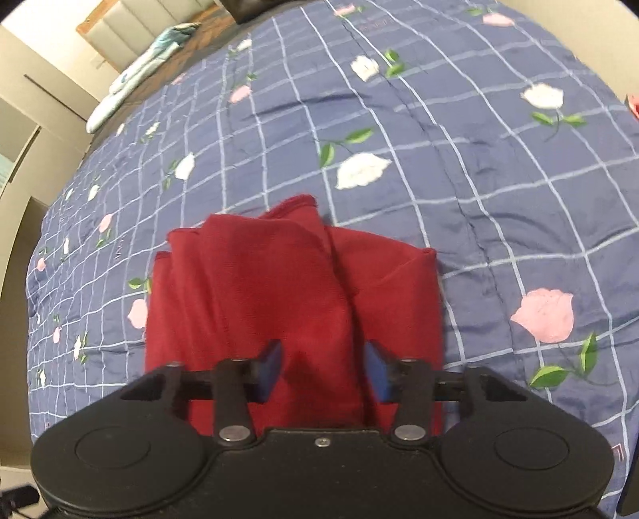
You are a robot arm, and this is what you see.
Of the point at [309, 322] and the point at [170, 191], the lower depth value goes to the point at [309, 322].
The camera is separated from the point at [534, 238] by 19.0 centimeters.
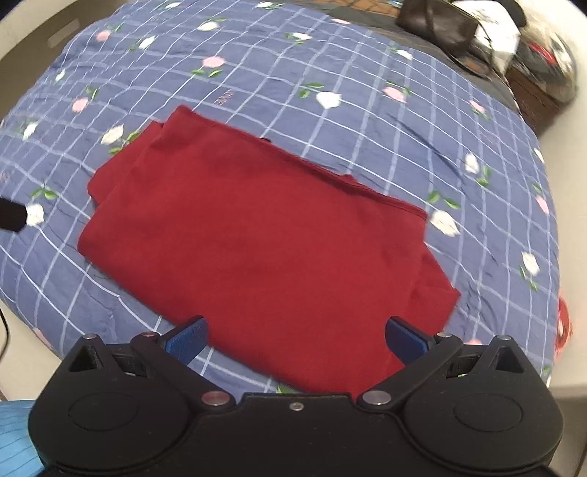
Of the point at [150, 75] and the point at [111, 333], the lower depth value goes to the point at [111, 333].
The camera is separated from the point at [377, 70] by 50.0 centimeters.
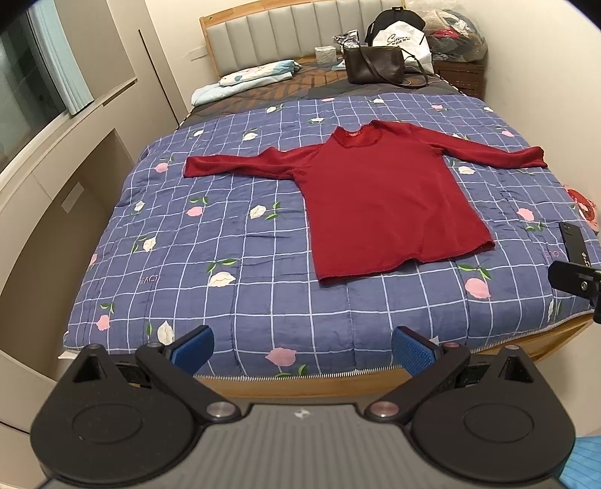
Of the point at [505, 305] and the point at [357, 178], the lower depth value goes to the point at [505, 305].
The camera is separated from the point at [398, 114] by 87.4 centimeters.
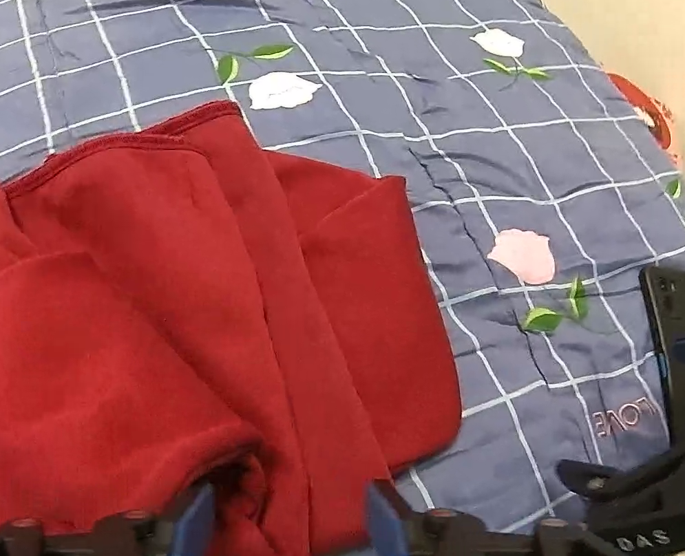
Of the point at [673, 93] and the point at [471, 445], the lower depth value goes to the point at [471, 445].
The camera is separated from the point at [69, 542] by 8.0 centimeters.
